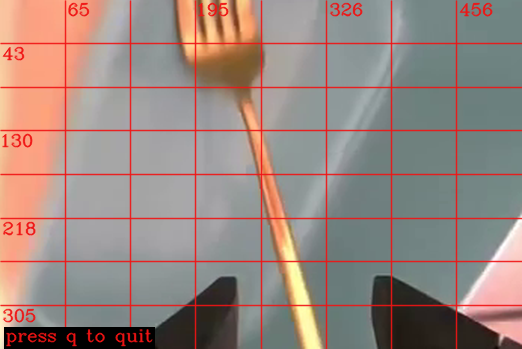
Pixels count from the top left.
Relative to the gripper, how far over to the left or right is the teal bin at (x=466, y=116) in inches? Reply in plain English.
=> Around 2.4 in to the right.
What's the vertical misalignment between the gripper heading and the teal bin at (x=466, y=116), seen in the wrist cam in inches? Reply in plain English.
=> Roughly 1.0 in up.
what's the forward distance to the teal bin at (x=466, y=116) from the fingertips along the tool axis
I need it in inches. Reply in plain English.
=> 3.2 in.
